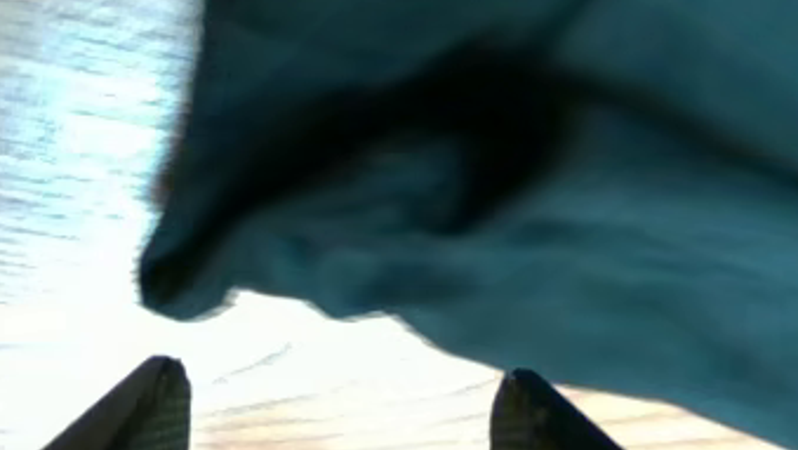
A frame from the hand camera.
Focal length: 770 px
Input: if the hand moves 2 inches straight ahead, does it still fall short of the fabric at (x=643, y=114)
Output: yep
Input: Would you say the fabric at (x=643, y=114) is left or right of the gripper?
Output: right
